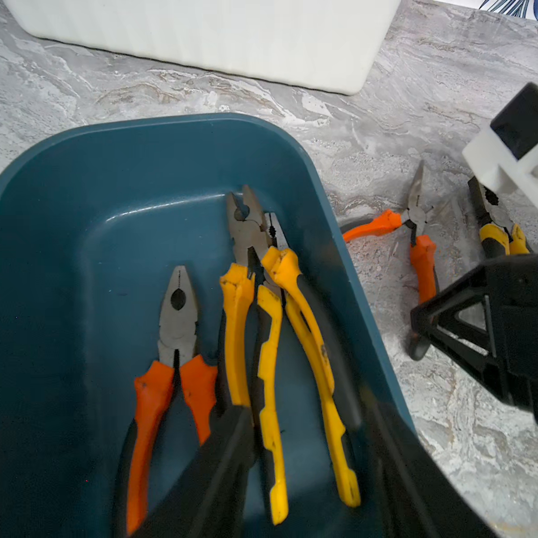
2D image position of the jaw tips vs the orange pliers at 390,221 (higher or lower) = lower
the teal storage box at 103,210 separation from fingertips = 19.6 cm
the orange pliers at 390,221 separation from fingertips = 17.9 cm
